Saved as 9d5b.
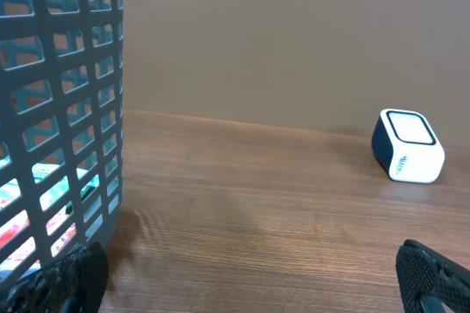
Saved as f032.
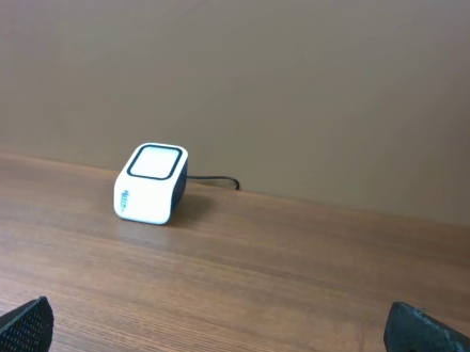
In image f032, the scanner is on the left.
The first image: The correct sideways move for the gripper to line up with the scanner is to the right.
